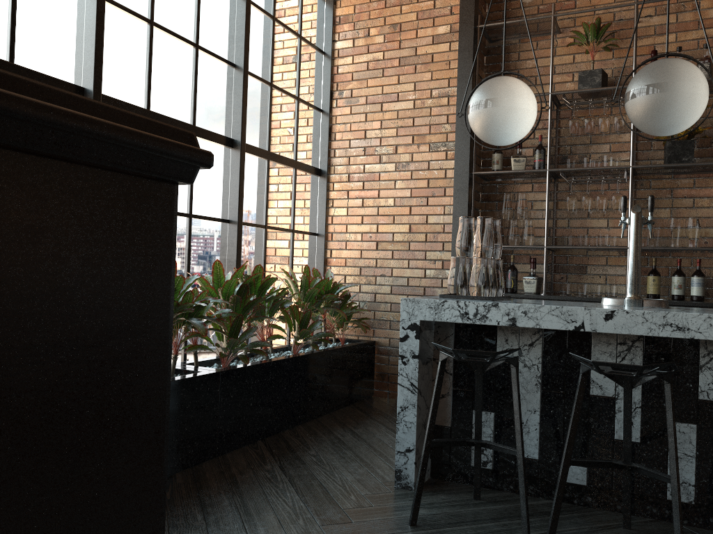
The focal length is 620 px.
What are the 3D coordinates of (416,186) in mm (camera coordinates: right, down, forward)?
(480, -649, 4982)

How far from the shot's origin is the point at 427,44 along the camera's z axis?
16.3 ft

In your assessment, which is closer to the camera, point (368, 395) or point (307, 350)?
point (307, 350)

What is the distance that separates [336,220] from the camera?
5.29 metres

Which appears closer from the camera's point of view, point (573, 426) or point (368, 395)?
point (573, 426)

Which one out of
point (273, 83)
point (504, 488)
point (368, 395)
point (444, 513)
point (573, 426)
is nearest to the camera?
point (573, 426)

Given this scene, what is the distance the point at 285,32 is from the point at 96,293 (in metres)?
4.63

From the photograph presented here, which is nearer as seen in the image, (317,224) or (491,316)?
(491,316)

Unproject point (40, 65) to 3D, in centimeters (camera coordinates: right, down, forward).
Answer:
(-150, -96, 293)

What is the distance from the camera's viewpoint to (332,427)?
401 centimetres

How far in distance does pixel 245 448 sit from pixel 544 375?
1699mm

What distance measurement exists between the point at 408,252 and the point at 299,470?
7.58ft

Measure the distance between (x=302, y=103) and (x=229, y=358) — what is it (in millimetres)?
2461

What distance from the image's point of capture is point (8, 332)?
0.51 m

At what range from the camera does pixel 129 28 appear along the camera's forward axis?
3.41 metres

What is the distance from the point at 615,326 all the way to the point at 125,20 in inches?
116

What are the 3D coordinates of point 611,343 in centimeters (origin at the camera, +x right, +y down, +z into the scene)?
(112, 34, 271)

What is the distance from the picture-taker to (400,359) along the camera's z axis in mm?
2923

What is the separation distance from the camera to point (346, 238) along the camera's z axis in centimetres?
526

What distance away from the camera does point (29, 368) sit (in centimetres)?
53

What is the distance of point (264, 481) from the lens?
2939mm

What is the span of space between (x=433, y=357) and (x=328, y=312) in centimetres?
177

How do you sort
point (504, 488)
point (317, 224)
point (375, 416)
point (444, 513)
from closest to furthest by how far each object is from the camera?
point (444, 513), point (504, 488), point (375, 416), point (317, 224)
